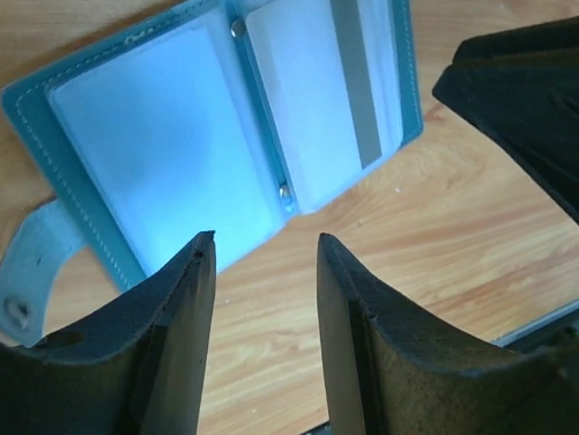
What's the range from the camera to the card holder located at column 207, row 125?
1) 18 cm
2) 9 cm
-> 1
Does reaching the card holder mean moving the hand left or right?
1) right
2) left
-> 2
